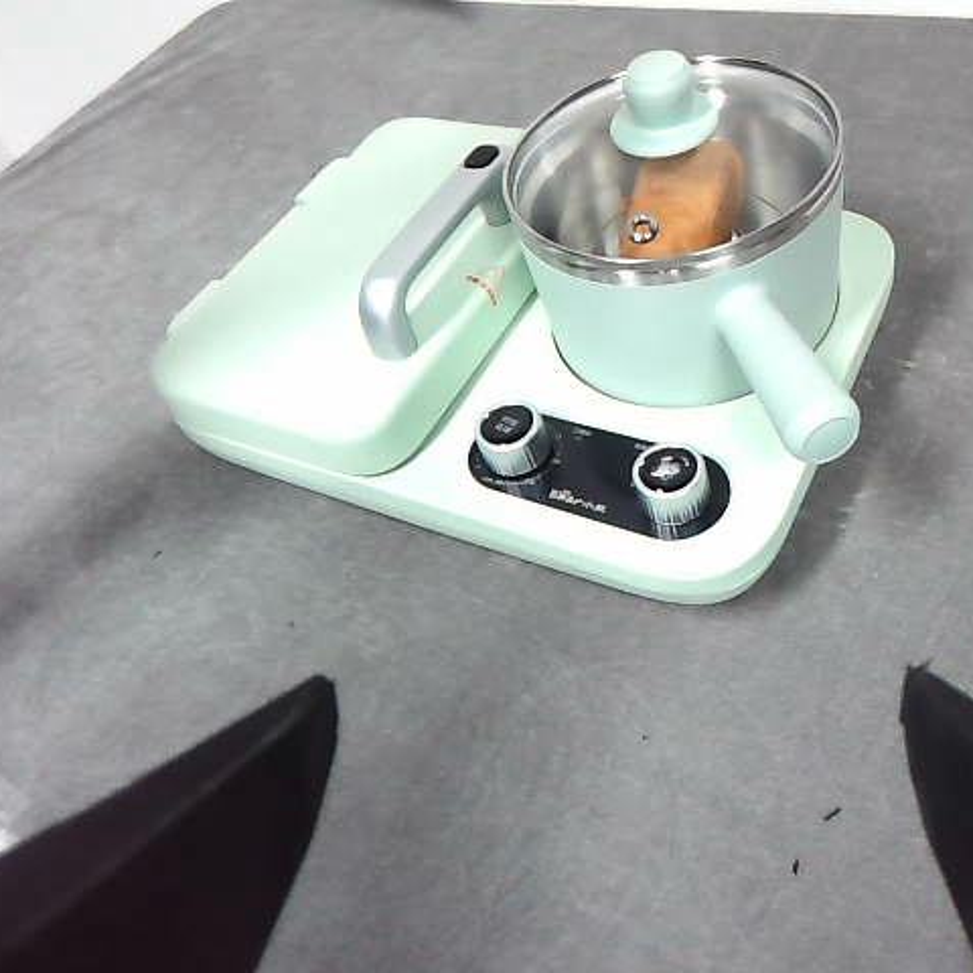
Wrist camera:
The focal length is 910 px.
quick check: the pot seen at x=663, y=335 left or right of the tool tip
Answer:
Right.
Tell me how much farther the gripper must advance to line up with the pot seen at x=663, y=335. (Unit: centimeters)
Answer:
30.1 cm.
